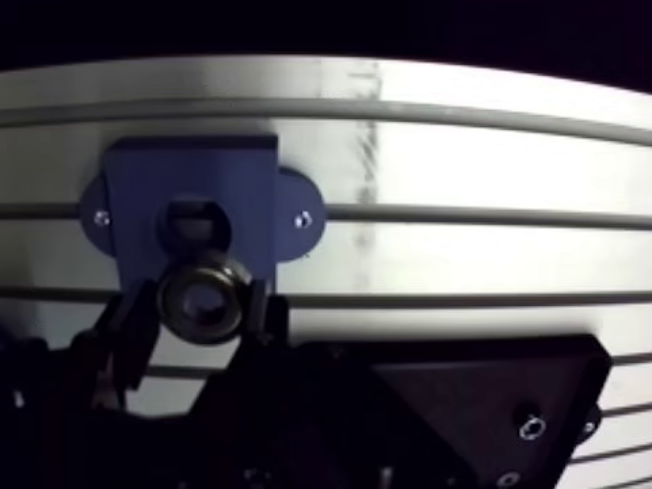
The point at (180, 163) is 1.0 inches above the table.
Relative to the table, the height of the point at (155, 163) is 1.0 inches.
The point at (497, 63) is 0.0 inches above the table.
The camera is 9.1 inches above the table.
